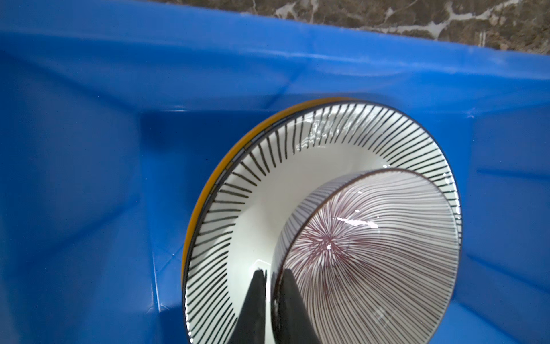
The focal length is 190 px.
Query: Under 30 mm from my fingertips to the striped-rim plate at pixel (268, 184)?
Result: no
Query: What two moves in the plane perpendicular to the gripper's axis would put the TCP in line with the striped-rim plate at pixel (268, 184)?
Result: left 2 mm, up 24 mm
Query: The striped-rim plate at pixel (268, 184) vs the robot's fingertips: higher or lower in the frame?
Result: higher
